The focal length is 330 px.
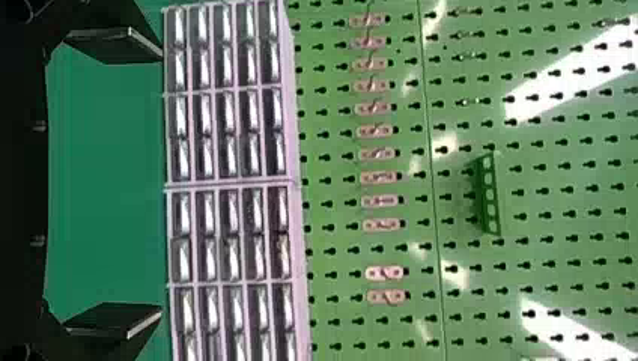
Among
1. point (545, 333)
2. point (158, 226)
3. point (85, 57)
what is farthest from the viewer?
point (545, 333)

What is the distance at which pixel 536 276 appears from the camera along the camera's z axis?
66.0 cm

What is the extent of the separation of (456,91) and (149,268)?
679mm

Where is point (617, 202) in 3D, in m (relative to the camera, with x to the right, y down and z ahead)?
(0.609, 0.039, 0.659)

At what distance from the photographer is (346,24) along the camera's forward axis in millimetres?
719

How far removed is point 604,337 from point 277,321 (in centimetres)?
66.7

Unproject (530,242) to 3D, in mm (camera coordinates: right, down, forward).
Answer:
(433, 123, 665)

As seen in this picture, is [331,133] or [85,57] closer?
[85,57]

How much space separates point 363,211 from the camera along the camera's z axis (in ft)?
2.266

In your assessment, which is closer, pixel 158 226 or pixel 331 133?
pixel 158 226

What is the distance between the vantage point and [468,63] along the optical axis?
697 mm

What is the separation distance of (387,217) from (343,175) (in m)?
0.128

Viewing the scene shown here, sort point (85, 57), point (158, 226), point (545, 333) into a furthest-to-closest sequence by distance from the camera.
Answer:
1. point (545, 333)
2. point (158, 226)
3. point (85, 57)

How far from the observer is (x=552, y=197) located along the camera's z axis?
26.30 inches

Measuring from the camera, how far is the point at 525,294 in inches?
25.94

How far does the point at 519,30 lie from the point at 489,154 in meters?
0.304

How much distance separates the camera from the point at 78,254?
1.227 feet

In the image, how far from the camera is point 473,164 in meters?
0.680

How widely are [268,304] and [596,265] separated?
25.95 inches

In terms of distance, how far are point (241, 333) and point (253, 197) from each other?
0.227 m

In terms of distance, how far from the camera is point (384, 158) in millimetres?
696

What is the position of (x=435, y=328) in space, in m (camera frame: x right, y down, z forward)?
(0.238, 0.300, 0.667)

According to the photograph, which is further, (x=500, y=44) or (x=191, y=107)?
(x=500, y=44)
